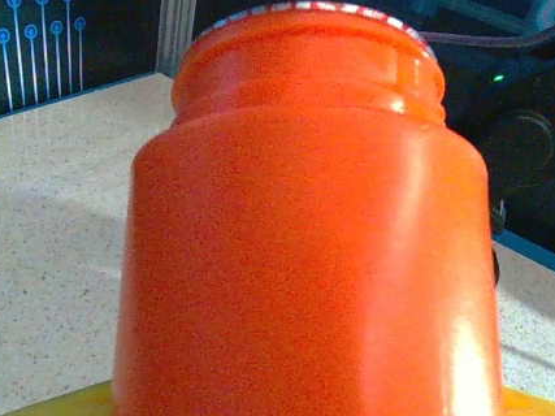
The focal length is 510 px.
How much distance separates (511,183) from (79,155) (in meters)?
0.48

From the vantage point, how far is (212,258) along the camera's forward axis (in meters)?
0.06

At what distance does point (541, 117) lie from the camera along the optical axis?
248mm

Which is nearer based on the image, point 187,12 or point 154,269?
point 154,269

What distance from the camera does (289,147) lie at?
5.5cm

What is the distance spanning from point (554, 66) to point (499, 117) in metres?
0.03

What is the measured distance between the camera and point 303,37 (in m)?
0.06

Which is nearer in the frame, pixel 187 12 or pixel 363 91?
pixel 363 91

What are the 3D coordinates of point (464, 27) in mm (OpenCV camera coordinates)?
(227, -218, 608)

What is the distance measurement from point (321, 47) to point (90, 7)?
2.348ft

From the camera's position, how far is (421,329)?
0.177 feet

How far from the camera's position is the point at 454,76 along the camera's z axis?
0.64m

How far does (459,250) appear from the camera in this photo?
5.9 cm

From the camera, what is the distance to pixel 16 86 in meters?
0.64

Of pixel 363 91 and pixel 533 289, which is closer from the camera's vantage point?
pixel 363 91

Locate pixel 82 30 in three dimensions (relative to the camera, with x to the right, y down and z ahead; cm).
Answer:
(-26.2, -23.9, 69.1)
